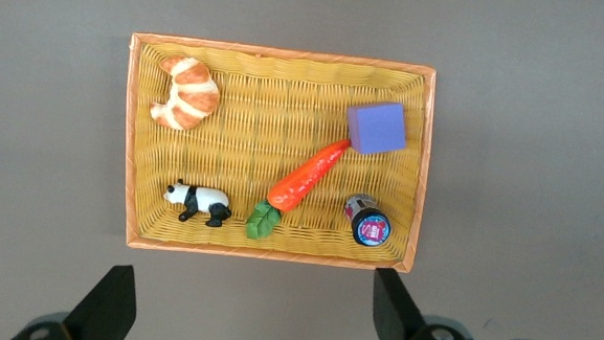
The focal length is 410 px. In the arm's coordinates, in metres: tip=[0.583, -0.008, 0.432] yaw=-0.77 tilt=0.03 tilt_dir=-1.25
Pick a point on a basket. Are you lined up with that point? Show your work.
Basket: at (287, 99)
Going straight down, the gripper lands at: (264, 150)
Error right in the image ≈ 0.036 m
Error up in the image ≈ 0.072 m
Image right, in the arm's axes = (cos(yaw), sin(yaw)) = (cos(-0.77), sin(-0.77)) = (0.718, -0.696)
Image up, in the arm's axes = (-sin(yaw), cos(yaw)) = (0.696, 0.718)
Move = error right × image right + error up × image up = 0.036 × (0.718, -0.696) + 0.072 × (0.696, 0.718) = (0.076, 0.027) m
Goal = tip + move = (0.583, -0.008) + (0.076, 0.027) = (0.659, 0.019) m
Length of the move = √(0.076² + 0.027²) = 0.081 m
Lined up (within 0.02 m)? 0.081 ≥ 0.02, so no
